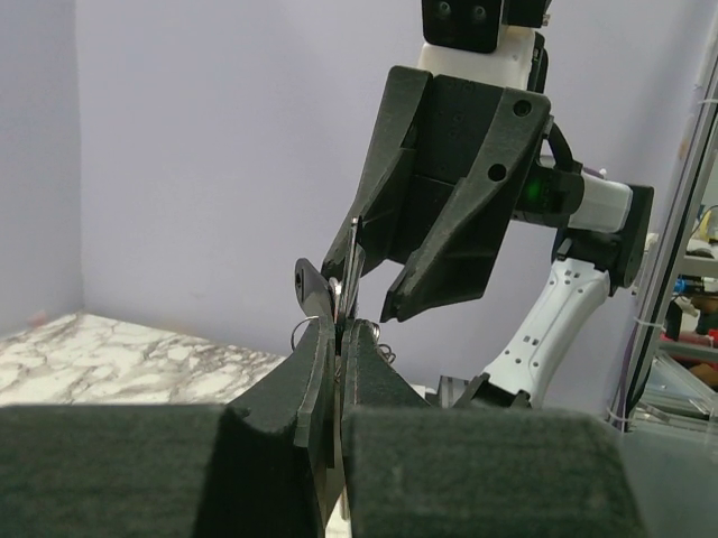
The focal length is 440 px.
**Compute the depth of the point at (200, 476) in camera coordinates.**
34 mm

**Give the depth of the point at (440, 187) relative to the camera.**
227 mm

**Estimate the distance between the camera and the point at (406, 402).**
79 mm

**Need depth of the point at (22, 378) from the camera.**
629 mm

**Who's closer to the camera, the point at (45, 359) or the point at (91, 157)?**
the point at (45, 359)

**depth of the point at (371, 52)**
703 mm

